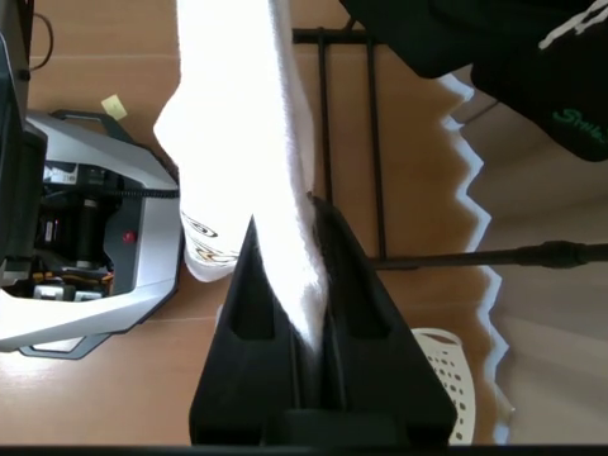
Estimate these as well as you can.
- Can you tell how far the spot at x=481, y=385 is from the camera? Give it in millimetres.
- The estimated depth of the spot at x=481, y=385 from the camera is 1353 mm.
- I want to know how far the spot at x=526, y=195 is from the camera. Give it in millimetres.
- From where the picture was taken, the spot at x=526, y=195 is about 1202 mm away.
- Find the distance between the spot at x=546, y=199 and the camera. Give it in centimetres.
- Measured from the camera, the spot at x=546, y=199 is 113.2 cm away.
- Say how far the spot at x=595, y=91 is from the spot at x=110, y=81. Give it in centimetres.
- The direct distance between the spot at x=595, y=91 and the spot at x=110, y=81 works out to 122.5 cm.
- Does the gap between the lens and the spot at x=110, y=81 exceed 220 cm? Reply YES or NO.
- NO.
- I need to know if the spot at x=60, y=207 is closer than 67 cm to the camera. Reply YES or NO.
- NO.
